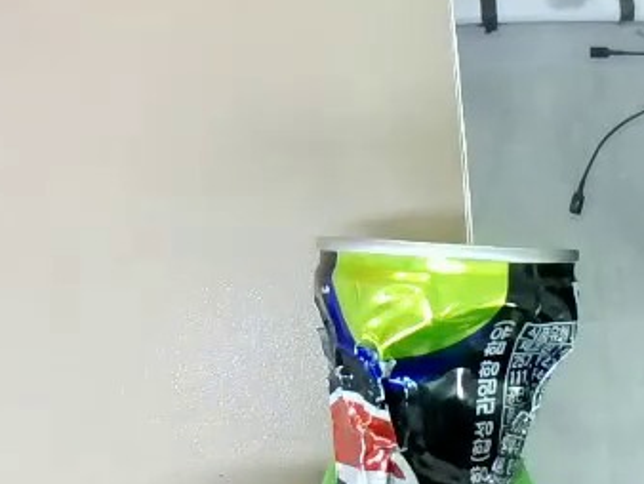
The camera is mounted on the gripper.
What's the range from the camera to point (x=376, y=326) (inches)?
4.3

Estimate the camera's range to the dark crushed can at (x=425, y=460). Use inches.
4.2

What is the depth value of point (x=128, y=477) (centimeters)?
17.3

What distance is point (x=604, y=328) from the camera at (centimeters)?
97.6

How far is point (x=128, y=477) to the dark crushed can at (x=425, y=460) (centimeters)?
10.0

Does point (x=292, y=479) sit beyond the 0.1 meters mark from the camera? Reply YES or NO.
YES

